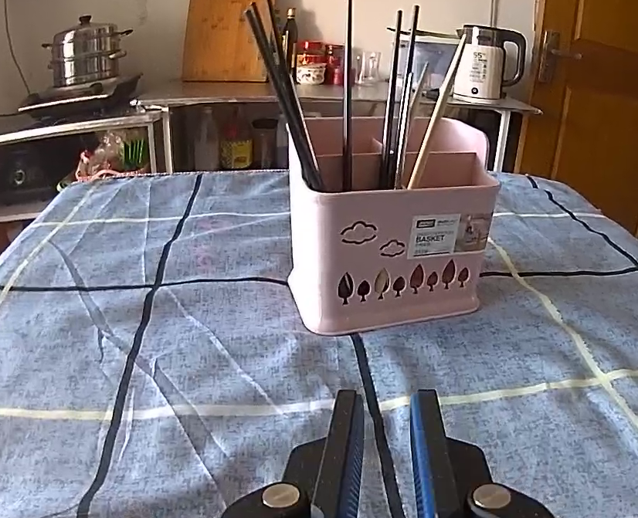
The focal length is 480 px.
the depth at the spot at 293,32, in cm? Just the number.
155.3
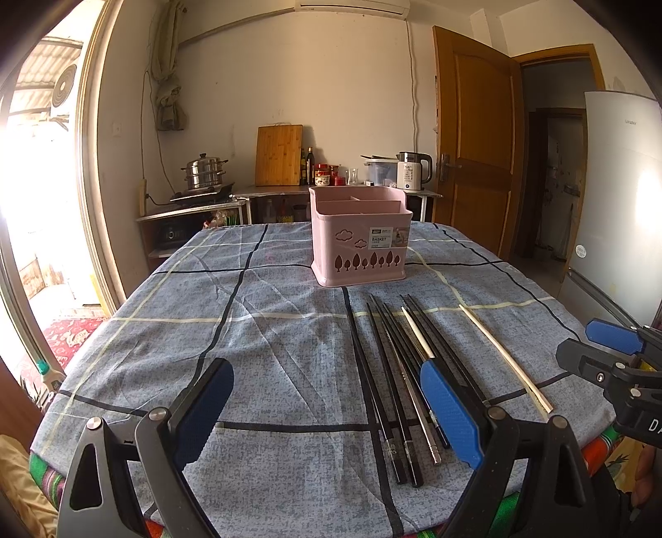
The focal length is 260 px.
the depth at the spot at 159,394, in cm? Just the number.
19.1
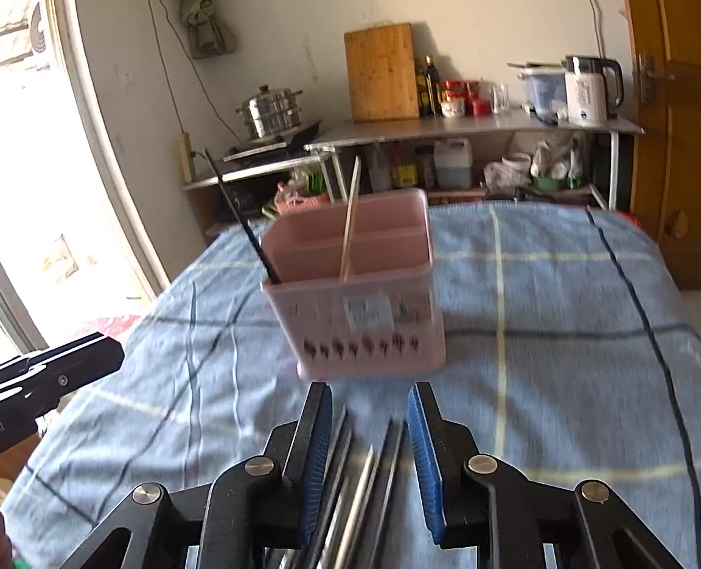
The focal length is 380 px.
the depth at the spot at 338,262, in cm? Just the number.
33.7
